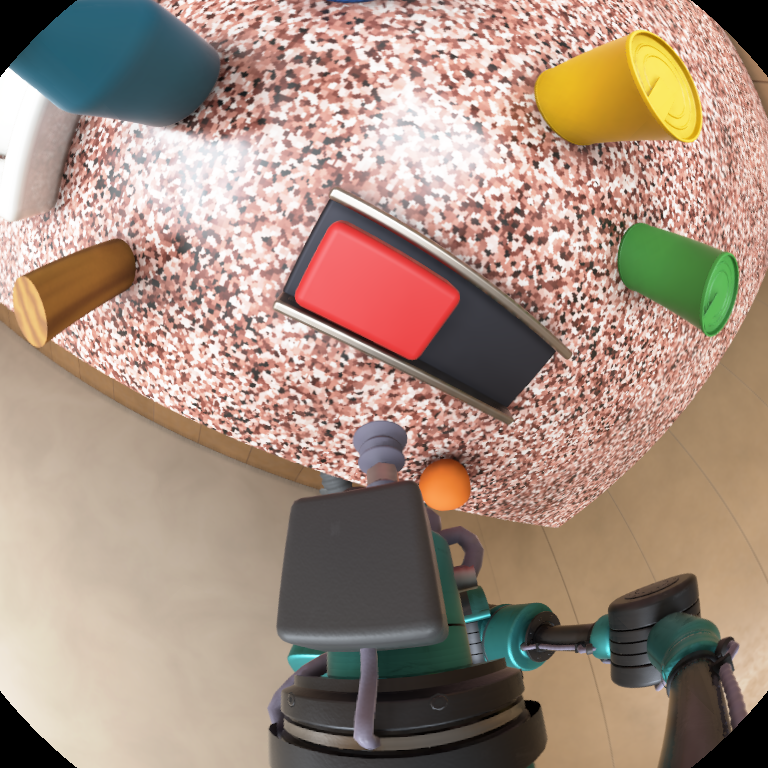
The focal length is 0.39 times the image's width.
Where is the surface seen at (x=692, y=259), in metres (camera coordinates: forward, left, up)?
(0.102, -0.196, 0.079)

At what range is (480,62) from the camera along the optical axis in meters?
0.096

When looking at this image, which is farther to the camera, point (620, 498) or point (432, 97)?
point (620, 498)

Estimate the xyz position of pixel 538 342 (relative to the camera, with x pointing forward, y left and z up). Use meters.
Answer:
(0.203, -0.118, 0.032)

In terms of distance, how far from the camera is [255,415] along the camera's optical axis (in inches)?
9.22

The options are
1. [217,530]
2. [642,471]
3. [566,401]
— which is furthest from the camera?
[217,530]

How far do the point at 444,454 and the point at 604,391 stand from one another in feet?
0.600

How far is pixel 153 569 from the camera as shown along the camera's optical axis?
78.9cm

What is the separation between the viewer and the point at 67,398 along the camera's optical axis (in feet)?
3.181

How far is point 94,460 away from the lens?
35.91 inches

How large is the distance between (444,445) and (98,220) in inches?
14.07

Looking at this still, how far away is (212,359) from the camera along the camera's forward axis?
0.661 feet

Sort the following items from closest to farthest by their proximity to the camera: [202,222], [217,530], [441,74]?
[441,74]
[202,222]
[217,530]

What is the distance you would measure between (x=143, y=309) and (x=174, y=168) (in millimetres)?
108

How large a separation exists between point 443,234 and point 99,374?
73.11 inches

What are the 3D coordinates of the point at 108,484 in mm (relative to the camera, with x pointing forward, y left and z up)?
(897, 1282, -468)

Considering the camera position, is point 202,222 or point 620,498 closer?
point 202,222

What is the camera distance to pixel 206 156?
0.121 m

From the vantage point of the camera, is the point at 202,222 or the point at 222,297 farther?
the point at 222,297

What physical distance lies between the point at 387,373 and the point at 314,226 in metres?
0.116

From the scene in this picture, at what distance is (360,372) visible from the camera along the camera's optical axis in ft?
0.714

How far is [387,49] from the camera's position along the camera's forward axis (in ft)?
0.303

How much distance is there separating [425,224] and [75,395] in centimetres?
197.2
